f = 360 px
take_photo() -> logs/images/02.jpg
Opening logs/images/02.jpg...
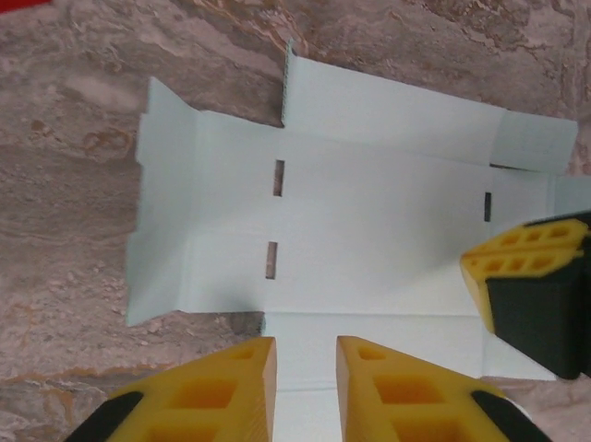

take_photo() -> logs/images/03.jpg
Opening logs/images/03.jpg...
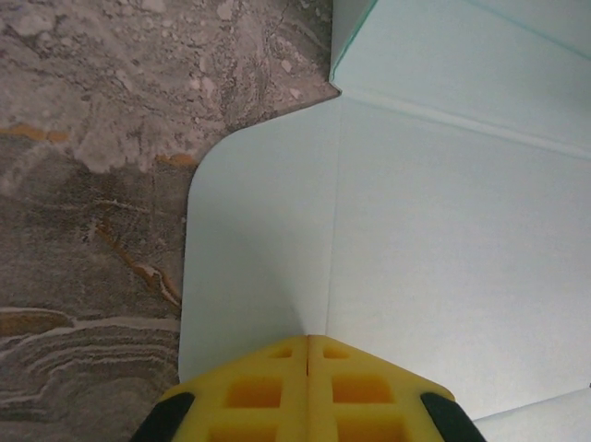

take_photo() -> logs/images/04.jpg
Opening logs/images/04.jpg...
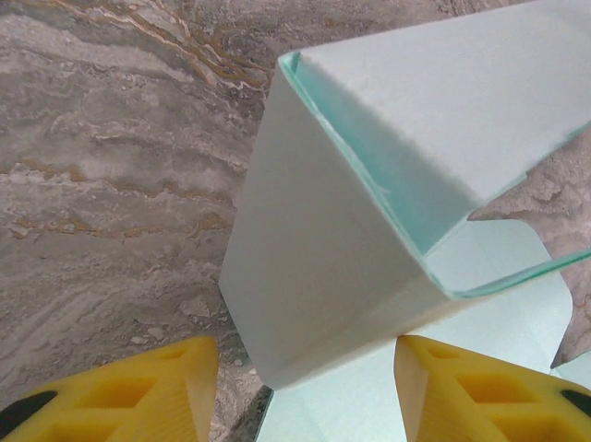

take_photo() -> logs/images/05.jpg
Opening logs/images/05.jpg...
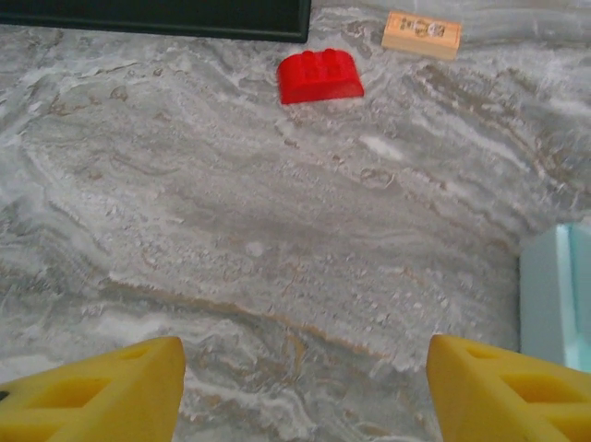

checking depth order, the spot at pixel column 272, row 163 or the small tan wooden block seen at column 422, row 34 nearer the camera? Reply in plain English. From the camera's viewpoint, the closer of the spot at pixel column 272, row 163 and the small tan wooden block seen at column 422, row 34 is the spot at pixel column 272, row 163.
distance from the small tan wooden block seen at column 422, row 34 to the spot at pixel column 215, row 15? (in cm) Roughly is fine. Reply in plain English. Going straight from the small tan wooden block seen at column 422, row 34 to the spot at pixel column 215, row 15 covers 17 cm.
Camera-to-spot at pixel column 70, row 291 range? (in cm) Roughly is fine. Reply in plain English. The distance from the camera to the spot at pixel column 70, row 291 is 21 cm.
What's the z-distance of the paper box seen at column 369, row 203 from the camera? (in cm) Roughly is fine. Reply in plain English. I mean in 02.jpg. Seen from the camera, the paper box seen at column 369, row 203 lies at a depth of 22 cm.
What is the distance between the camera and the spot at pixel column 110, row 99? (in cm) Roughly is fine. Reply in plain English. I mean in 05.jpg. The photo places the spot at pixel column 110, row 99 at a depth of 27 cm.
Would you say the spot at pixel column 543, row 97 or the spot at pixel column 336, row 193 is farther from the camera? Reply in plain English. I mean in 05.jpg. Seen from the camera, of the spot at pixel column 543, row 97 and the spot at pixel column 336, row 193 the further one is the spot at pixel column 543, row 97.
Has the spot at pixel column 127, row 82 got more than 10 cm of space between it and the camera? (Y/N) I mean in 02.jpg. Y
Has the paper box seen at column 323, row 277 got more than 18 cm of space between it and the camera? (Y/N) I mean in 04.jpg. N
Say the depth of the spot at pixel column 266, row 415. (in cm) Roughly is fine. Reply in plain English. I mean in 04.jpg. The depth of the spot at pixel column 266, row 415 is 14 cm.
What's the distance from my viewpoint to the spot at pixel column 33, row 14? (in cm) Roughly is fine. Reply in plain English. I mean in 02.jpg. From the look of it, the spot at pixel column 33, row 14 is 17 cm from the camera.
